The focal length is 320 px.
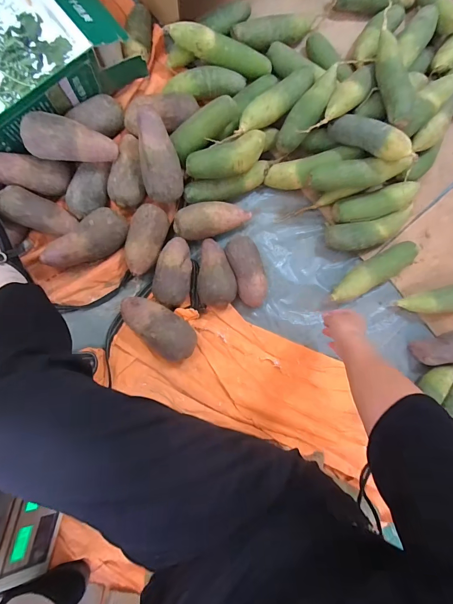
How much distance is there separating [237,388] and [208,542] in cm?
38.0

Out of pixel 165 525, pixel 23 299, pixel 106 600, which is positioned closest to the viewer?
pixel 165 525

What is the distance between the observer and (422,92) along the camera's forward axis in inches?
25.00

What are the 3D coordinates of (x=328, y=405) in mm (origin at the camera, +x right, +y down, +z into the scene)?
(219, 223, 691)

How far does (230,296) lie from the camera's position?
0.653m

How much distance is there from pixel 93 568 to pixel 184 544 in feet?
1.594

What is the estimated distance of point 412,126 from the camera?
2.125 ft

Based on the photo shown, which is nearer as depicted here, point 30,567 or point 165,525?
point 165,525

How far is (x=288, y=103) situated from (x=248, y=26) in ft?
0.647

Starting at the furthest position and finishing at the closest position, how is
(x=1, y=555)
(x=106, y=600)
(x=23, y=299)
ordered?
(x=106, y=600) > (x=1, y=555) > (x=23, y=299)

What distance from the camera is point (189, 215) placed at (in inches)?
24.82

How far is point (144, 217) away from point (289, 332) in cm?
38.4

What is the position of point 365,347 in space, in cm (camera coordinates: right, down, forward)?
(20.1, 6.6, 46.7)

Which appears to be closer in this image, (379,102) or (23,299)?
(23,299)

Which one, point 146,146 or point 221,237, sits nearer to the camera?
point 146,146

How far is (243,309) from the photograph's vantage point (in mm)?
698

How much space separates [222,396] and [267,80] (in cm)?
66.6

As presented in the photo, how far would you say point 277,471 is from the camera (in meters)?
0.351

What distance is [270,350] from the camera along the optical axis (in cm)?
69.4

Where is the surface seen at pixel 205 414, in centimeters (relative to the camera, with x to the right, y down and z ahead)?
(-4.2, 22.9, 65.4)

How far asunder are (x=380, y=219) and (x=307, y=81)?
32.3 cm

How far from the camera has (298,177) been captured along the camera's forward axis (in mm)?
682

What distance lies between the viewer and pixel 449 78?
646mm
